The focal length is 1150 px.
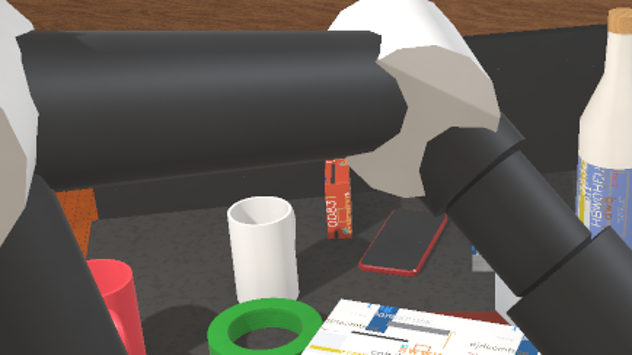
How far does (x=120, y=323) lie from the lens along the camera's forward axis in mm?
1067

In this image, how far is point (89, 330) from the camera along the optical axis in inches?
20.27

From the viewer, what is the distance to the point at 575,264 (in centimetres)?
63.0

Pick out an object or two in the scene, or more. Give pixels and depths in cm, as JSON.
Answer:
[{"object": "bottle", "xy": [616, 141], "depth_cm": 113.1}]

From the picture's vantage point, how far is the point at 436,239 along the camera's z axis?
4.385 ft

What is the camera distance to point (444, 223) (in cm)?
136.9

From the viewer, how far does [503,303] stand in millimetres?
1176

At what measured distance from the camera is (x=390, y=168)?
65.9 centimetres

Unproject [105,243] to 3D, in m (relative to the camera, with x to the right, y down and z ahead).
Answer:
(-0.250, 0.079, 1.391)

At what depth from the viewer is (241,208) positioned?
123.9cm
